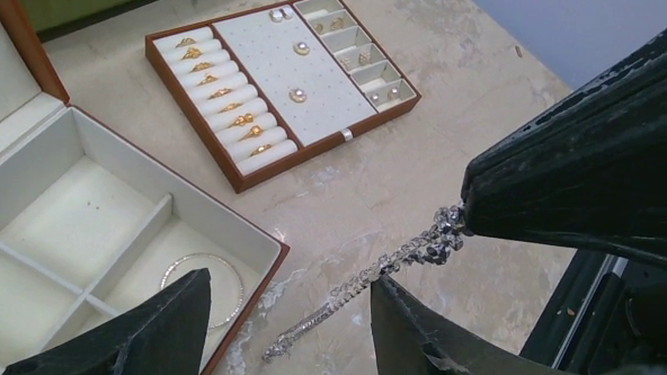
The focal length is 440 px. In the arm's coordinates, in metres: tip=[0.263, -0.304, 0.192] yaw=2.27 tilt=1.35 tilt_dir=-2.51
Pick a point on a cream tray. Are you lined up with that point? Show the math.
Cream tray: at (277, 82)
Where the gripper would land, going straight down: (229, 365)
Error right in the picture ≈ 0.019 m
Error up in the picture ≈ 0.234 m
Picture right, in the arm's axes = (cos(yaw), sin(yaw)) = (cos(2.27), sin(2.27)) = (-0.644, 0.765)
Picture up, in the arm's axes = (-sin(yaw), cos(yaw)) = (-0.765, -0.644)
Move = error right × picture right + error up × picture up = 0.019 × (-0.644, 0.765) + 0.234 × (-0.765, -0.644) = (-0.191, -0.136) m
Goal = tip + move = (0.263, -0.304) + (-0.191, -0.136) = (0.072, -0.440) m
Length of the move = √((-0.191)² + (-0.136)²) = 0.234 m
Lined up (within 0.02 m)? 0.234 ≥ 0.02, so no
